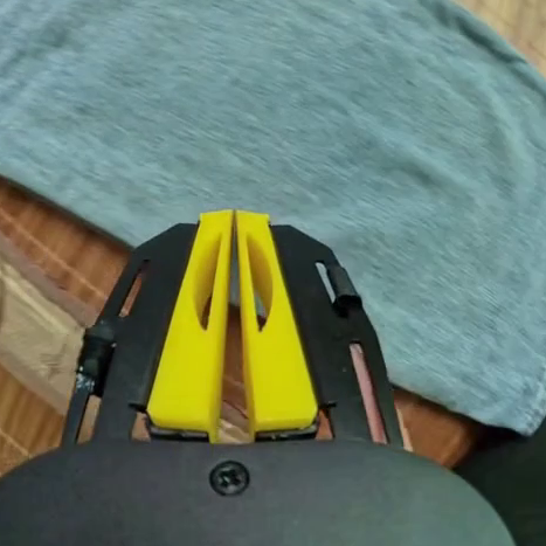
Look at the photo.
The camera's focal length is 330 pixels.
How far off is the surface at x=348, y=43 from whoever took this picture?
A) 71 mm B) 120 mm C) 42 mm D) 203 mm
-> D
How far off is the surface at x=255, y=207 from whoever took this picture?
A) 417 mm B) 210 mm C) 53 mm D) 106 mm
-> B
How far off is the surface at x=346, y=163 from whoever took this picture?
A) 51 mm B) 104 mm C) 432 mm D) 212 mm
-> D
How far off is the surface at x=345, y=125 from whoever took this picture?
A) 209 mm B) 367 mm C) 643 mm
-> A
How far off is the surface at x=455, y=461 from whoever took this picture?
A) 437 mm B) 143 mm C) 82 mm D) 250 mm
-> D
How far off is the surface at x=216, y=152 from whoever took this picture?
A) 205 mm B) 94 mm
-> A
